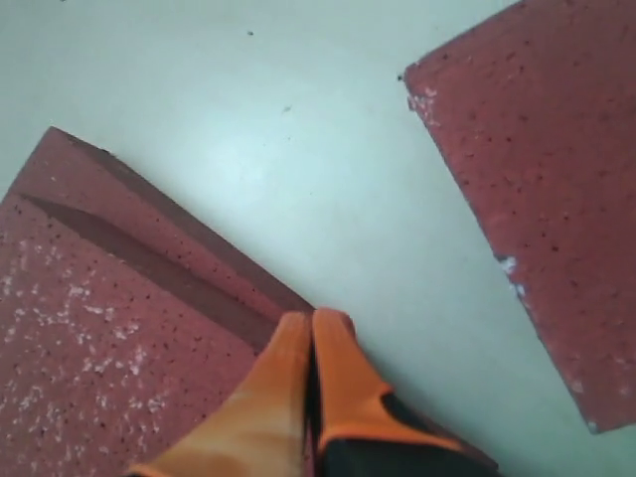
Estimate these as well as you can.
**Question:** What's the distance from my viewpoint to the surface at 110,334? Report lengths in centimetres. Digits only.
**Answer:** 18.8

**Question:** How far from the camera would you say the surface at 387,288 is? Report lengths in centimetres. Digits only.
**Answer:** 24.7

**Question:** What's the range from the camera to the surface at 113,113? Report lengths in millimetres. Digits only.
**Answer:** 373

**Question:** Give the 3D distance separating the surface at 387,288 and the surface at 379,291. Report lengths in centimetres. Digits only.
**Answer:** 0.4

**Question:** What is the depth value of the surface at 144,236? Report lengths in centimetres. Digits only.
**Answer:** 26.3

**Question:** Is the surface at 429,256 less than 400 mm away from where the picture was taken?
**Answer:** Yes.

